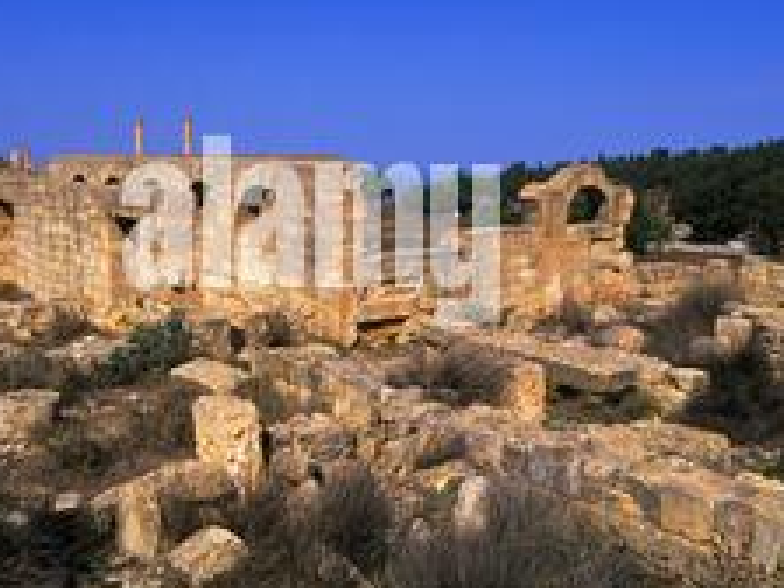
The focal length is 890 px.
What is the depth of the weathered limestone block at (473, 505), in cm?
494.1
